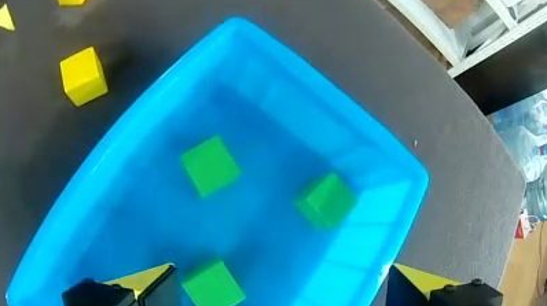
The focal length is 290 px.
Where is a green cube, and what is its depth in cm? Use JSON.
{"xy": [209, 163], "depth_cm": 17.3}
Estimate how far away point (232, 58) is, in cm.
18.3
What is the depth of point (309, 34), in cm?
26.0
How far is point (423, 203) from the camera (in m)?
0.261
